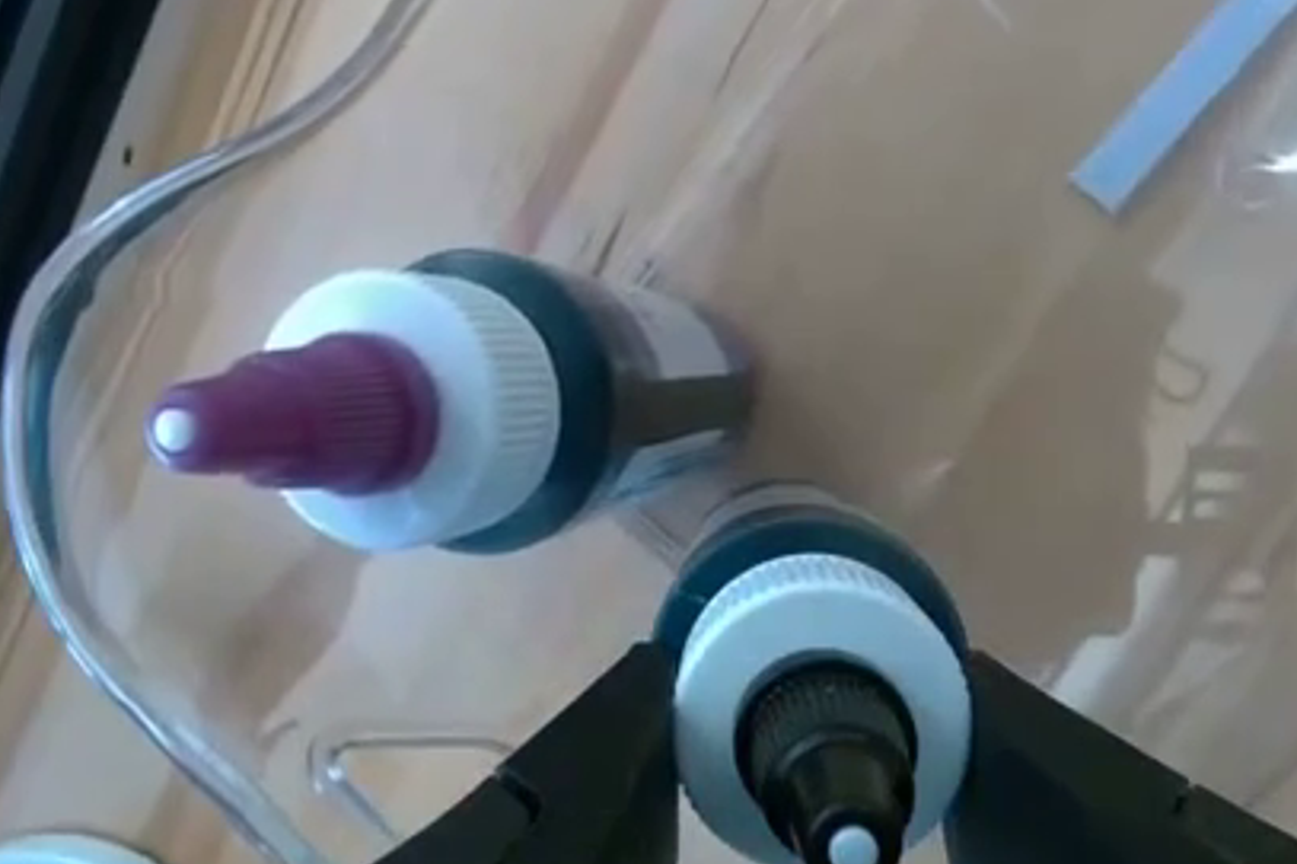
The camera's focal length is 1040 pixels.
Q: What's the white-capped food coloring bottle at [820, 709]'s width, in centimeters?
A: ~3.3 centimeters.
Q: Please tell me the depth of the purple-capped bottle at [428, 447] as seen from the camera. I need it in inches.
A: ~3.6 inches.
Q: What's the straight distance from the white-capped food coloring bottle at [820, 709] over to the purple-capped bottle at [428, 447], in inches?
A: ~1.6 inches.
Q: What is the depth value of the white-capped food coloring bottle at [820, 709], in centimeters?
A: ~8.4 centimeters.
